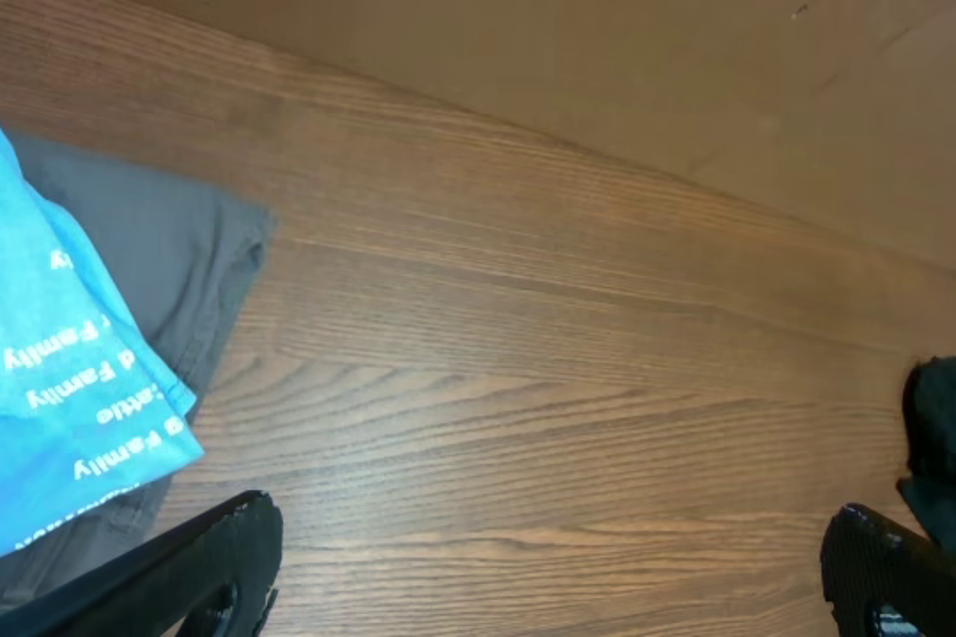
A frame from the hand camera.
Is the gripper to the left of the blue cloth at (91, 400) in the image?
no
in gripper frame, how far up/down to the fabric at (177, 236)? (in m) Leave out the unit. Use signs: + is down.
0.023
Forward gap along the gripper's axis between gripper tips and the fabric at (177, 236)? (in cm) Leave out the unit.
22.5
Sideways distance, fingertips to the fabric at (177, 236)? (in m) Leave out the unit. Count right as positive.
-0.204
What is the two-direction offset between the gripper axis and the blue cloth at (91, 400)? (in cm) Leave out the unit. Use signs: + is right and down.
[-22.0, 8.1]
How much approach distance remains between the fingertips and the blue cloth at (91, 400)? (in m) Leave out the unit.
0.154
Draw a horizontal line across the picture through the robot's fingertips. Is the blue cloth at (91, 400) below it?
no
